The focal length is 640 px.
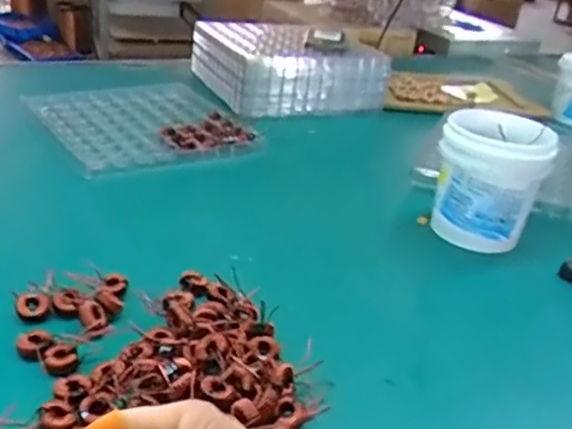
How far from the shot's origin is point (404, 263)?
2.673 feet

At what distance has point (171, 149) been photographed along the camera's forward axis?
2.925ft

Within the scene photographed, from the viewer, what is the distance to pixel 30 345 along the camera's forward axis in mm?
510

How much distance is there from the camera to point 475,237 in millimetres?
748

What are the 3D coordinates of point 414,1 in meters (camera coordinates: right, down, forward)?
(0.314, -0.521, 1.576)

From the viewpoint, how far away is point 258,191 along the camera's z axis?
88.0 centimetres

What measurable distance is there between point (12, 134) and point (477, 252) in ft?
2.233

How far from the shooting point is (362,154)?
1.004m

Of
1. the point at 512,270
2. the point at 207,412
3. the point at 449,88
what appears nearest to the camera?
the point at 207,412

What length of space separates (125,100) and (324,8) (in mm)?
881

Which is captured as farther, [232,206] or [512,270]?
[232,206]

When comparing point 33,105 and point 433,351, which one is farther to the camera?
point 33,105

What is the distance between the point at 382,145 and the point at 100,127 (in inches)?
17.17

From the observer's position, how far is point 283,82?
107.0cm

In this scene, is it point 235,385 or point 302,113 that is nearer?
point 235,385

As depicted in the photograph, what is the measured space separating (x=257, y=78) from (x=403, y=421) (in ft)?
1.885

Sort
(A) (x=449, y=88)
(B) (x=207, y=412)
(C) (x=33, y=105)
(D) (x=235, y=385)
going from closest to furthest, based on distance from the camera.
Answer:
(B) (x=207, y=412) → (D) (x=235, y=385) → (C) (x=33, y=105) → (A) (x=449, y=88)

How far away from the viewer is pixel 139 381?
1.549ft

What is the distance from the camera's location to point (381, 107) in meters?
1.167

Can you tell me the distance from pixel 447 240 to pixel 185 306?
357 mm

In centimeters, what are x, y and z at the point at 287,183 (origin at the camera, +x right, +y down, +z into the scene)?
(0.2, -4.4, 90.5)

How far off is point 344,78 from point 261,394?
2.471 ft

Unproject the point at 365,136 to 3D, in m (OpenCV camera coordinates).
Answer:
(0.132, -0.129, 1.069)
